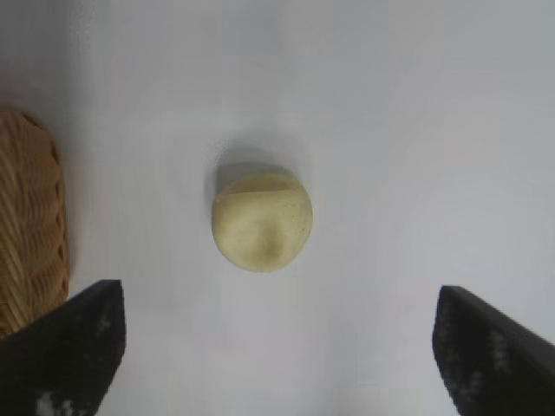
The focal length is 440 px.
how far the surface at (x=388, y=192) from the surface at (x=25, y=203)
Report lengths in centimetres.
19.7 cm.
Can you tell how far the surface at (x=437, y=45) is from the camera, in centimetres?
25.6 cm.
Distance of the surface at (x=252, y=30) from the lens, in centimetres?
26.2 cm.
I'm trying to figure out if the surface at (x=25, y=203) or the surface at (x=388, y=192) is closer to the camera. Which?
The surface at (x=25, y=203).
